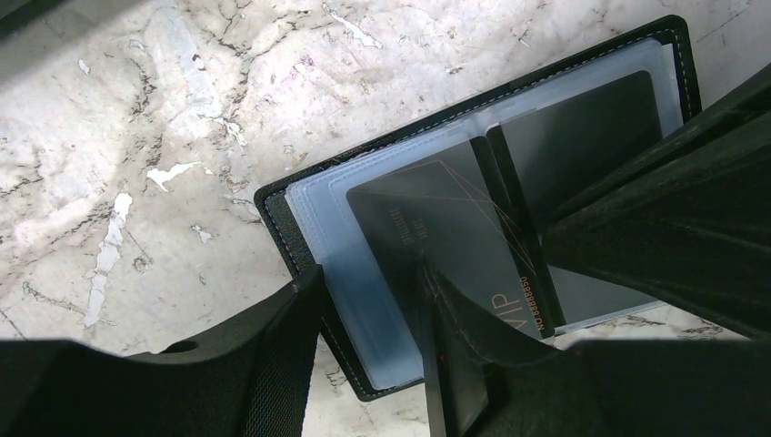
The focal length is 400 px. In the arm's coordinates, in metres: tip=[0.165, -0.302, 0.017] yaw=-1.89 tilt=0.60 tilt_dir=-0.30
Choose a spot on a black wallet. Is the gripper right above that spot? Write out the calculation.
Black wallet: pixel (667, 29)
Spot straight below the gripper: (370, 269)
Error right in the picture: about 0.102 m
Error up in the picture: about 0.086 m
Picture right, in the arm's axes = (cos(yaw), sin(yaw)) = (cos(-1.89), sin(-1.89)) = (-0.314, -0.949)
Picture up, in the arm's axes = (-sin(yaw), cos(yaw)) = (0.949, -0.314)
Move = error right * picture right + error up * picture up = 0.102 * (-0.314, -0.949) + 0.086 * (0.949, -0.314) = (0.050, -0.124) m
Goal = tip + move = (0.165, -0.302) + (0.050, -0.124) = (0.215, -0.426) m
Length of the move = sqrt(0.050^2 + (-0.124)^2) = 0.134 m
Lined up (within 0.02 m)? 0.134 >= 0.02, so no
